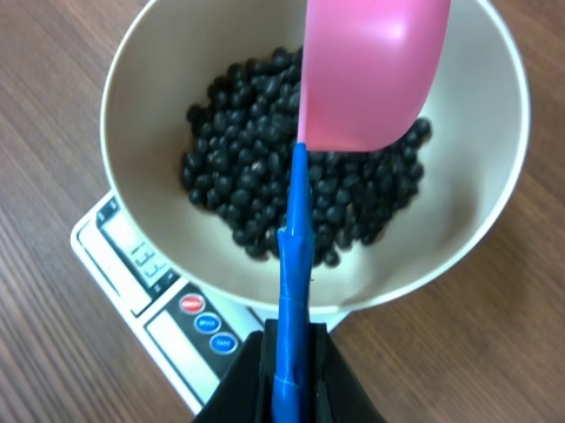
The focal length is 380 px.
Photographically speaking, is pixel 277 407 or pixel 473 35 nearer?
pixel 277 407

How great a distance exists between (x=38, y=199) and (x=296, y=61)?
199 mm

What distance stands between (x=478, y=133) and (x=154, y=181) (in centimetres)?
14.6

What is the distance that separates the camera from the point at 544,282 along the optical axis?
218 mm

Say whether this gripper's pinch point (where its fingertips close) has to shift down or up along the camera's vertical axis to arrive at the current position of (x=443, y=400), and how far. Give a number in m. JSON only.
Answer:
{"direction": "down", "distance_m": 0.071}

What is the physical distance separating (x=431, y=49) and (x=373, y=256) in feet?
0.340

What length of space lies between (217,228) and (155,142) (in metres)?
0.051

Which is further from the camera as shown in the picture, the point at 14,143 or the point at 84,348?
the point at 14,143

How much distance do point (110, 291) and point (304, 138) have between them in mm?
171

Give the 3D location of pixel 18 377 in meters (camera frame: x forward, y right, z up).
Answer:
(0.239, -0.164, -0.104)

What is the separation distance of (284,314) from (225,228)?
12.3 cm

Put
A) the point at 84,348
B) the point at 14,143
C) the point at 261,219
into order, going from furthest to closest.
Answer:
the point at 14,143
the point at 84,348
the point at 261,219

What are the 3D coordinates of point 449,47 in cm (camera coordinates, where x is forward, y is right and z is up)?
(17.2, 7.6, 7.5)

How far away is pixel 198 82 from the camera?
20.4 cm

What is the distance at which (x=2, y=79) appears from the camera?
0.964ft

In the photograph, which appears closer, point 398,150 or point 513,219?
point 398,150

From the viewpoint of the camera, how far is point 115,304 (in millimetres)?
227

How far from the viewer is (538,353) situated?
0.689 feet

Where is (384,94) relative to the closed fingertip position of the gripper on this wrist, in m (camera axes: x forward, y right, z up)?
(0.015, 0.027, 0.069)

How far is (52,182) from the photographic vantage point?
0.268 meters

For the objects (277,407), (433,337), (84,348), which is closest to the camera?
(277,407)

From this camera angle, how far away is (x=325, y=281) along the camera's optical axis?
181 millimetres

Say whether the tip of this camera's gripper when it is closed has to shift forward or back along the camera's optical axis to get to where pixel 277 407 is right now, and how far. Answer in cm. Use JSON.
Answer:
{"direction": "back", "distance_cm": 2.6}

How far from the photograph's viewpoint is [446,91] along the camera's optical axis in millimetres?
184

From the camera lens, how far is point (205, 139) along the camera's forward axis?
0.666 ft

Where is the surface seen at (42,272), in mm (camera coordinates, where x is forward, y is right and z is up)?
(254, -157, -40)

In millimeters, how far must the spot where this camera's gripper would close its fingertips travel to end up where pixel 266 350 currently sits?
17
